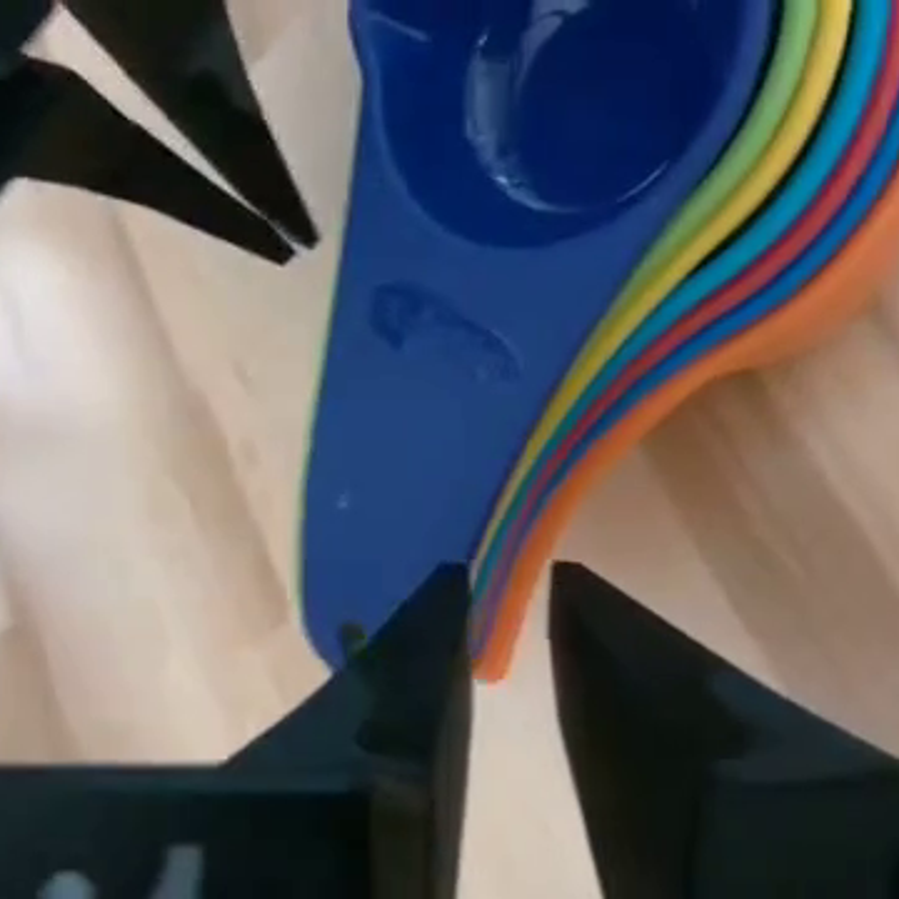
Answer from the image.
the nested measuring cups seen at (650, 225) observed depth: 95 mm
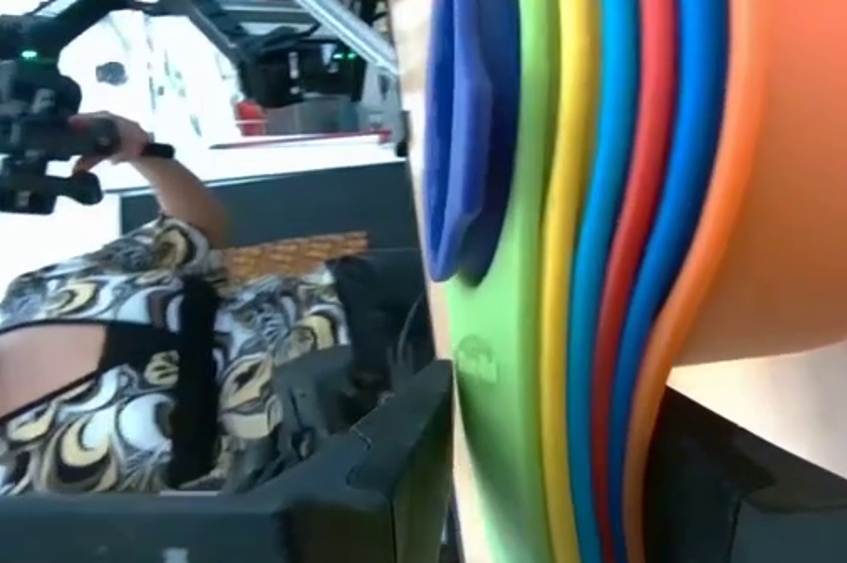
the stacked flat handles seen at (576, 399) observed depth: 71 mm
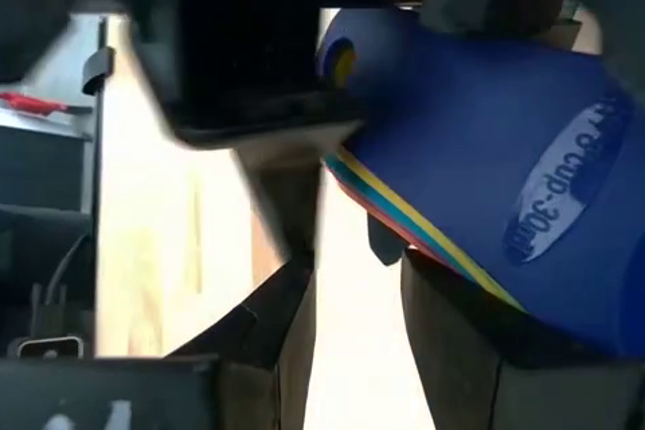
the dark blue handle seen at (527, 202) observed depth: 73 mm
